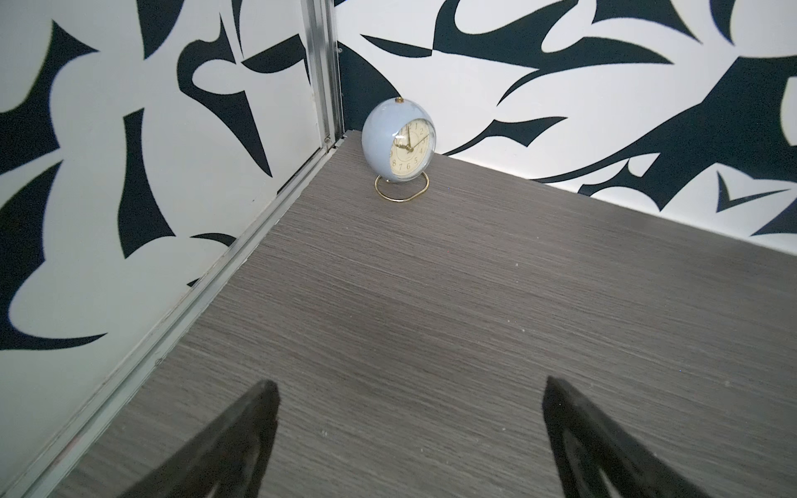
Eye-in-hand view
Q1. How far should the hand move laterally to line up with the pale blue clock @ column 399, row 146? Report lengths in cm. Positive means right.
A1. -0.7

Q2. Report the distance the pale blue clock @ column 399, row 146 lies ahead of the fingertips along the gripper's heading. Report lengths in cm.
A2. 25.8

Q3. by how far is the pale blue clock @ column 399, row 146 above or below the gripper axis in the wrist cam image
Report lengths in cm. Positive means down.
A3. -3.4

